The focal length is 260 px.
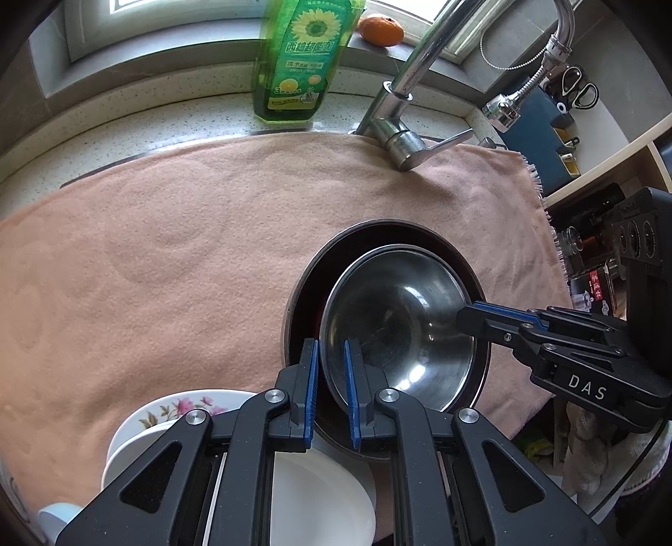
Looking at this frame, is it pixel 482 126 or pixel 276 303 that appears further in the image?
pixel 482 126

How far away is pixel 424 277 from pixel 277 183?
0.15m

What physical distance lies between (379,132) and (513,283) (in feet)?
0.85

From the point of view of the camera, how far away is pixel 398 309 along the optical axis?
170 millimetres

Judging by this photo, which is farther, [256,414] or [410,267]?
[410,267]

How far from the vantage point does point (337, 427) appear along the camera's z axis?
0.376 feet

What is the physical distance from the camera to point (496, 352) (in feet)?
0.82

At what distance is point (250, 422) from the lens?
2.50 inches

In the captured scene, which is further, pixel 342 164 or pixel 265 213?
pixel 342 164

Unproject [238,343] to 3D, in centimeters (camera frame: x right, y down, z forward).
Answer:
(-6.4, 4.5, 16.7)

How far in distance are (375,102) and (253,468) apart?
30.9cm

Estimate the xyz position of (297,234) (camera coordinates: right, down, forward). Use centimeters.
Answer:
(-2.7, -3.6, 20.7)

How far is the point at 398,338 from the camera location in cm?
16.9

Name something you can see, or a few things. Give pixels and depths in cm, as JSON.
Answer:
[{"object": "steel bowl", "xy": [399, 328], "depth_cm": 17.0}, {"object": "dark pan", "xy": [303, 303], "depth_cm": 12.5}]

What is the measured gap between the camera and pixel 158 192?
0.587ft

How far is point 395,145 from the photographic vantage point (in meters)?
0.24

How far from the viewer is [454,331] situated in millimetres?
160

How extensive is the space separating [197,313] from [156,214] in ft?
0.30
